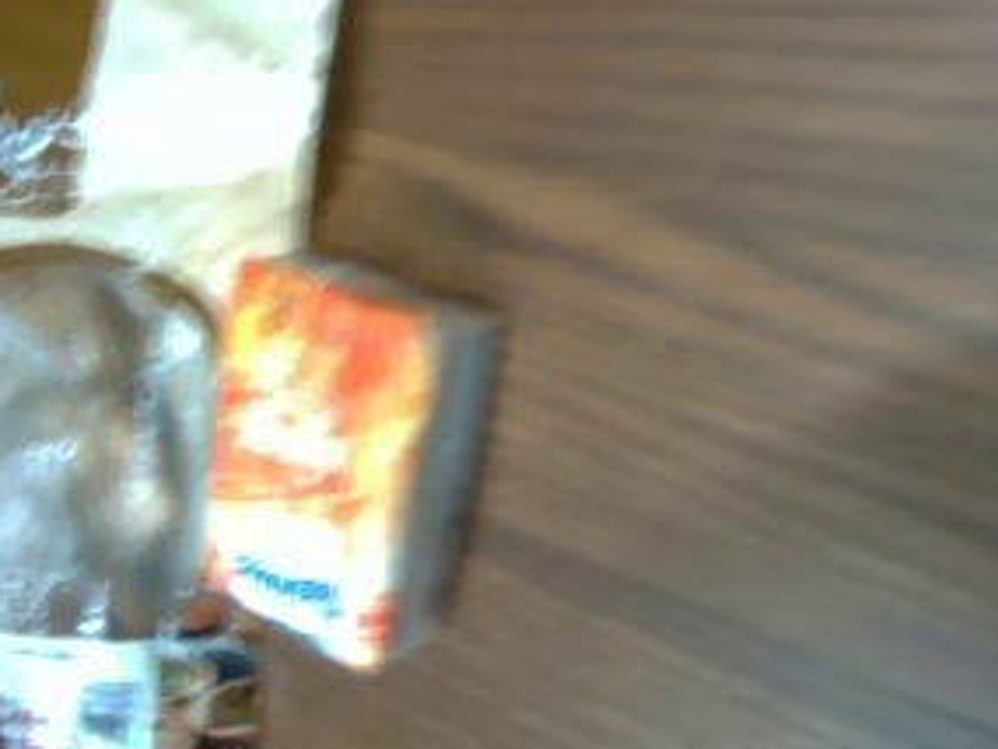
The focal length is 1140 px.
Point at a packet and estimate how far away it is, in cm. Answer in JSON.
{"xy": [355, 358], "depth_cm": 21.5}
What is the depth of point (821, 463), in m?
0.199
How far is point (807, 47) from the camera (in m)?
0.187
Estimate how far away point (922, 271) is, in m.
0.184
